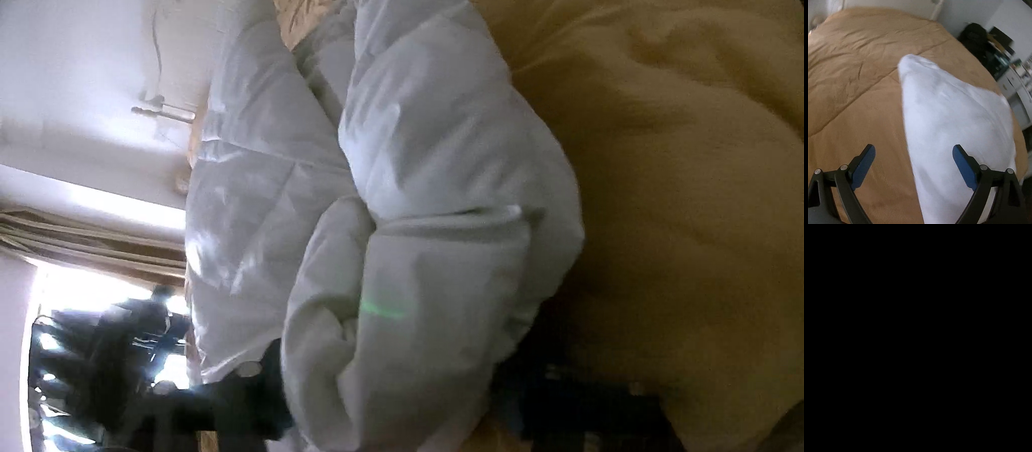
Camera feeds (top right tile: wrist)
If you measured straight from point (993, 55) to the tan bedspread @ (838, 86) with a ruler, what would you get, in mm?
Approximately 1964 millimeters.
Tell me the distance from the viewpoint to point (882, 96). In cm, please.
25.7 centimeters or so.
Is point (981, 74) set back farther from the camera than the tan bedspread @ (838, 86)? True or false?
True.
